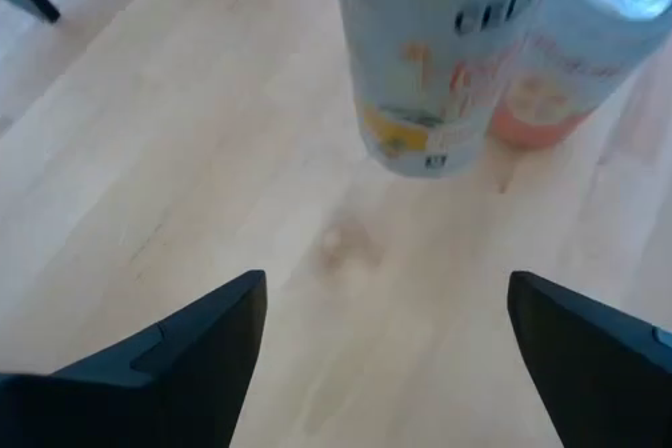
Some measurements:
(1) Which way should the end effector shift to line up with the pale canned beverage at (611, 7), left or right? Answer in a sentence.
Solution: Aligning the TCP with the pale canned beverage at (611, 7) requires a shift to the right.
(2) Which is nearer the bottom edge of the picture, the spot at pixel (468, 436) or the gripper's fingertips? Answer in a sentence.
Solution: The spot at pixel (468, 436) is closer to the bottom edge than the gripper's fingertips.
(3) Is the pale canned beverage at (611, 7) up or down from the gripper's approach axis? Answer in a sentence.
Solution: In gripper coordinates, the vertical direction toward the pale canned beverage at (611, 7) is up.
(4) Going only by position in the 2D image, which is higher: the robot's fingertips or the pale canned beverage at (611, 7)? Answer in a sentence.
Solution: The pale canned beverage at (611, 7) is higher in the 2D image.
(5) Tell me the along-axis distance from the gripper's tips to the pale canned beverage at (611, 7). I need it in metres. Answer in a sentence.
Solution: The remaining forward travel before the fingers are even with the pale canned beverage at (611, 7) is 0.115 metres.
